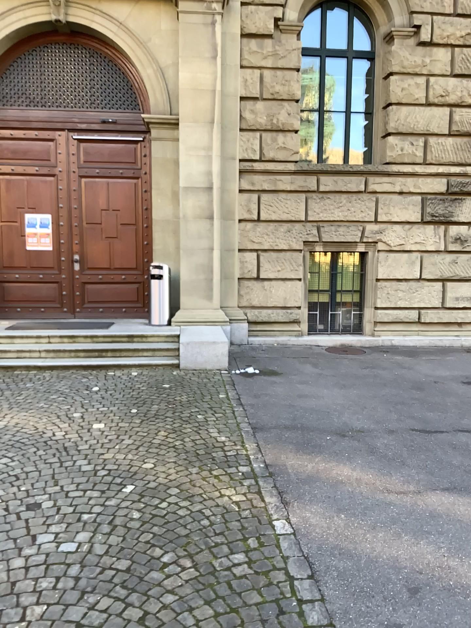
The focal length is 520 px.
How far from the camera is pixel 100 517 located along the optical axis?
3.26 metres

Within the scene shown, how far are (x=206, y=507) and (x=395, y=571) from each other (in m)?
1.22

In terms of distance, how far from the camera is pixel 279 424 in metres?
4.98

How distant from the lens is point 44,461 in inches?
160

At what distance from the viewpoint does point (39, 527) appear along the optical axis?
3143 mm

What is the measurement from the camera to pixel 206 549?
115 inches

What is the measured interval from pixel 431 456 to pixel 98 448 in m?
2.73

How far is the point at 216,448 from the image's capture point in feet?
14.4

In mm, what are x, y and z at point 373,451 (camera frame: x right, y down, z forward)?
(1155, 1205, 4359)

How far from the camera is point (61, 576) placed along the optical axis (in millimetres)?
2697

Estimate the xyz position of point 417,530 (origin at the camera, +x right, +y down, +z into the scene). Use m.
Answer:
(1.10, 1.34, 3.14)

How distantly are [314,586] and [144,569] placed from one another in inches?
34.7

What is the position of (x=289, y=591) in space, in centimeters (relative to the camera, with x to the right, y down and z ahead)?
(27, 140, 258)

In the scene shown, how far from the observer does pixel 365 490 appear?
364 centimetres

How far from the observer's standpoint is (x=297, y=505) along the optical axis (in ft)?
11.2
